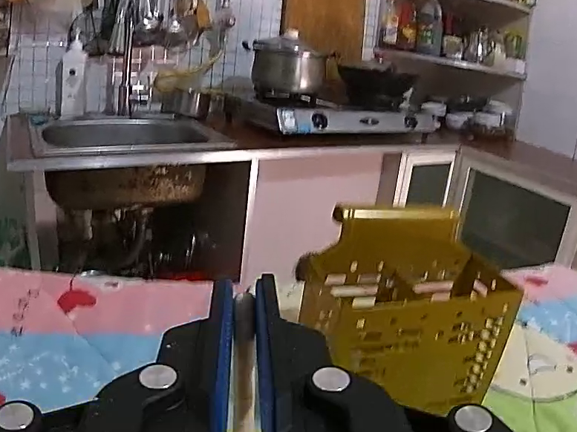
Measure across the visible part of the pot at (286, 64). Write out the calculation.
Actual span: about 26.9 cm
Opposite edges: (251, 75), (331, 55)
Apparent span = sqrt((331 - 251)^2 + (75 - 55)^2) = 82 px
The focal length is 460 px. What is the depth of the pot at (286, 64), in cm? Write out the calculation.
Depth = focal length * actual span / apparent span = 460 * 26.9 / 82 = 150.9 cm
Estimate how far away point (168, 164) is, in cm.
116.1
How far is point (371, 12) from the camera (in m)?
1.971
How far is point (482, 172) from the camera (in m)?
1.541
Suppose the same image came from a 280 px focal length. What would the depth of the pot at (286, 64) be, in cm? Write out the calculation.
Depth = focal length * actual span / apparent span = 280 * 26.9 / 82 = 91.9 cm
